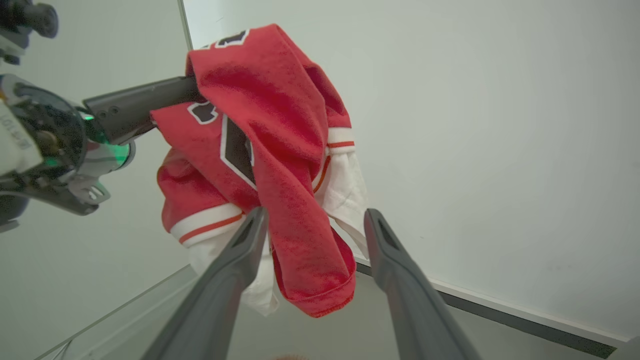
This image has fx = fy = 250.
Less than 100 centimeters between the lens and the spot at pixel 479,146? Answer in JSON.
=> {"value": true}
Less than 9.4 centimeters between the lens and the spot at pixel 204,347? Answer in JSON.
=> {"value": true}
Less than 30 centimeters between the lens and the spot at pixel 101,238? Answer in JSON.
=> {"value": false}
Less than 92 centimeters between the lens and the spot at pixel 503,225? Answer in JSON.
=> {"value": true}
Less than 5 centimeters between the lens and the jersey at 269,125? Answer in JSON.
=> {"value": false}
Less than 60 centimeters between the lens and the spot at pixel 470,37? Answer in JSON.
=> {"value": true}
